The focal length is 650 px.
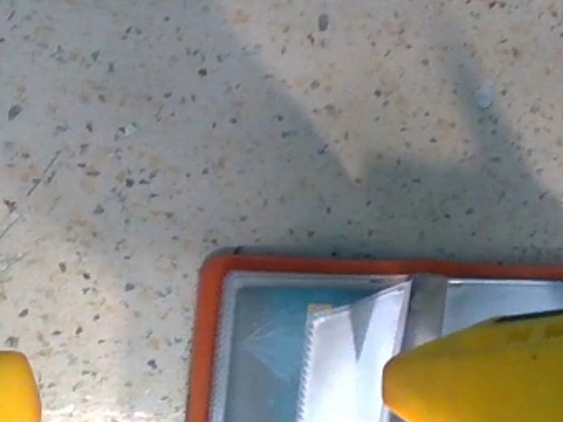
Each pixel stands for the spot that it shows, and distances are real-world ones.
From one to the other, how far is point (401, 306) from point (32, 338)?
0.118 m

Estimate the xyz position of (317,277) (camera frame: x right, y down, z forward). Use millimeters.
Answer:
(12, 22, 218)

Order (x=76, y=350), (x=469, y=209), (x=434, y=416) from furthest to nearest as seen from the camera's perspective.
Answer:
1. (x=469, y=209)
2. (x=76, y=350)
3. (x=434, y=416)

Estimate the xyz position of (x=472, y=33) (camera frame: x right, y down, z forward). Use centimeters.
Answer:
(6.6, -6.1, 21.4)

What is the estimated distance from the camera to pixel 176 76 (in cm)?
19.6

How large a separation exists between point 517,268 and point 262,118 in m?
0.110

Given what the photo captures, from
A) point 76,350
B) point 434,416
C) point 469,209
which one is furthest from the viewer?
point 469,209

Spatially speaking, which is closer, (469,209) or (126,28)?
(126,28)

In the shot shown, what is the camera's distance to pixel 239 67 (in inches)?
7.87

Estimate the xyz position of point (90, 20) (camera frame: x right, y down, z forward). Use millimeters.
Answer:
(-55, -55, 188)

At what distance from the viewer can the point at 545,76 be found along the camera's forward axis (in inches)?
8.80

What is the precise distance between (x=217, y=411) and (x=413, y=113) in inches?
4.65

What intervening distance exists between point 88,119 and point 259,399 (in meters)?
0.106

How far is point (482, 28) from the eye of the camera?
0.215 meters

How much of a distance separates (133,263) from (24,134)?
50 mm

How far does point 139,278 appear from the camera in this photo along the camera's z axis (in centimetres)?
20.6

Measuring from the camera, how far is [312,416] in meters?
0.228

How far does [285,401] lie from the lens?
0.225 m

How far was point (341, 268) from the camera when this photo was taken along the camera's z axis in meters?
0.220

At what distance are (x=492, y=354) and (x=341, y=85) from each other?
0.095 meters

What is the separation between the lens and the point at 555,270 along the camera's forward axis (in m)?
0.237

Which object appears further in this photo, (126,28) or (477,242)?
(477,242)
